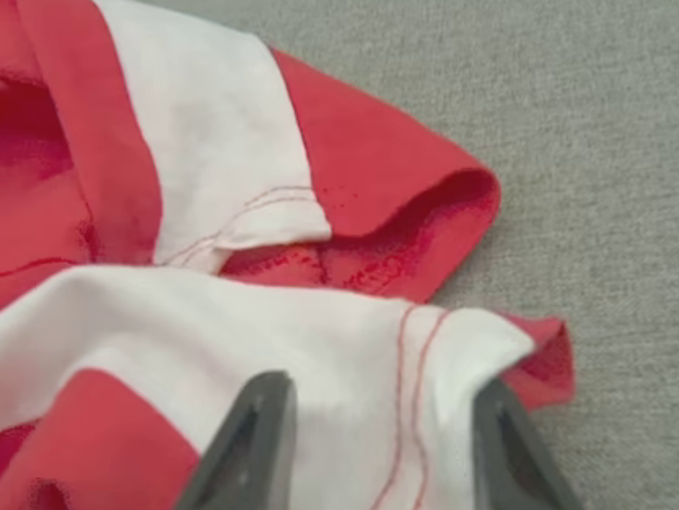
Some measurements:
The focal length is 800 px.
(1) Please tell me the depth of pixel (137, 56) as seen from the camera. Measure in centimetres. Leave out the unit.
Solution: 19.4
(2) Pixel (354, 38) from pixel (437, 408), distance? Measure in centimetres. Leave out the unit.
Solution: 16.8
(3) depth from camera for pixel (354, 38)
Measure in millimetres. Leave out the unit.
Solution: 248
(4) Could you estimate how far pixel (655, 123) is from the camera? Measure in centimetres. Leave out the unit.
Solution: 17.9
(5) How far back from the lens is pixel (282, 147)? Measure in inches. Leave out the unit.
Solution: 7.1
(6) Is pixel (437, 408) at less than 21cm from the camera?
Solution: Yep.
